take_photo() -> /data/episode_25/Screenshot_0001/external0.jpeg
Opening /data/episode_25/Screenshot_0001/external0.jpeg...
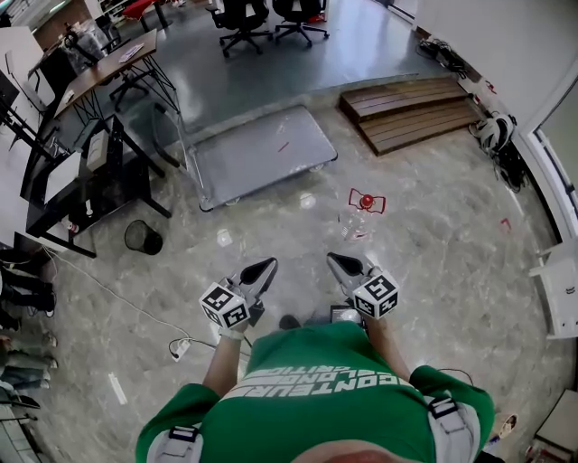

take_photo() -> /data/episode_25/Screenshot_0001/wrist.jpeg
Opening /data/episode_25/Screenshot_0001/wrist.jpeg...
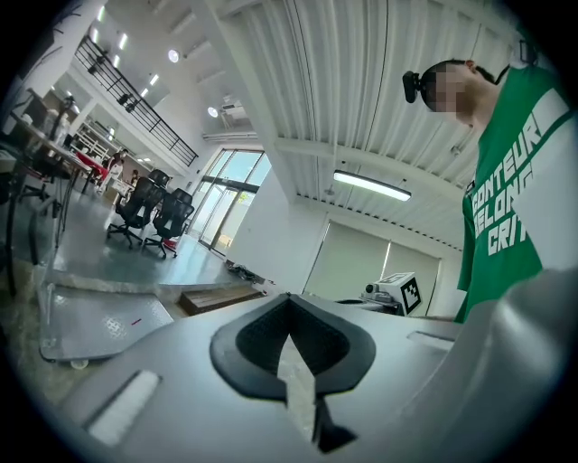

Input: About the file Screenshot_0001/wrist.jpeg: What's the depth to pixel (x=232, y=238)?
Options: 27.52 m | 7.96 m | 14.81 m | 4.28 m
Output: 4.28 m
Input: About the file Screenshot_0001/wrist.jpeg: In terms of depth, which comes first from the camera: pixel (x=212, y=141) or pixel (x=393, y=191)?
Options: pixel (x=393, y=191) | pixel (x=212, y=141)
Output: pixel (x=393, y=191)
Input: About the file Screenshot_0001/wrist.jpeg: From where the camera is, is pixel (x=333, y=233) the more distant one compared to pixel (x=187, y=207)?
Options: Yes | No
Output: Yes
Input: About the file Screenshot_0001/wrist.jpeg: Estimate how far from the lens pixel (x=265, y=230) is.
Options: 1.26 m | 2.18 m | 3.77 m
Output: 3.77 m
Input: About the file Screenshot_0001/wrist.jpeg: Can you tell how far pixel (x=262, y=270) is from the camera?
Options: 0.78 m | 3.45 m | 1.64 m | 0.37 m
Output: 3.45 m
